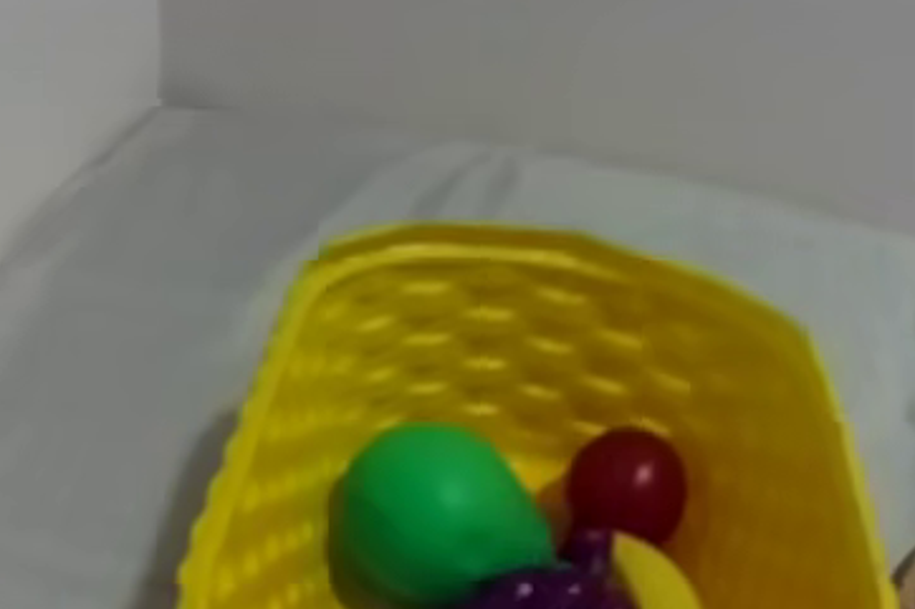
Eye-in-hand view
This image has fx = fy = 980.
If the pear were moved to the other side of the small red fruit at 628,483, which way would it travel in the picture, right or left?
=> right
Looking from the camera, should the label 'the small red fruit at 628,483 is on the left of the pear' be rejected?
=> yes
